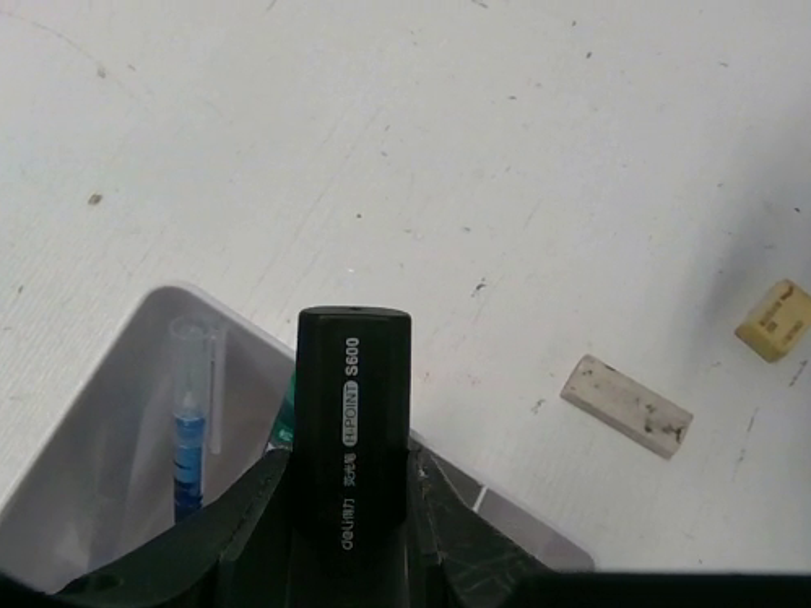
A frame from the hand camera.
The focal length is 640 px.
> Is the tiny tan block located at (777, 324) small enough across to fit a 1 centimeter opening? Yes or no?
No
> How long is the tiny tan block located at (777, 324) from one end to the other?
Around 3.6 centimeters
